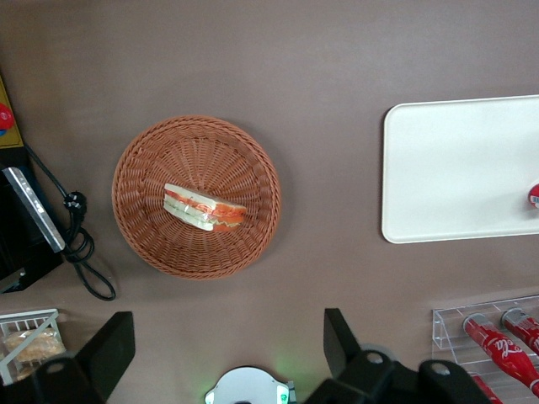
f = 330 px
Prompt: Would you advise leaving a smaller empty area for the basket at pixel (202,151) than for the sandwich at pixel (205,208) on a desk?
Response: no

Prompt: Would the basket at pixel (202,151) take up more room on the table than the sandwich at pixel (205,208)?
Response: yes

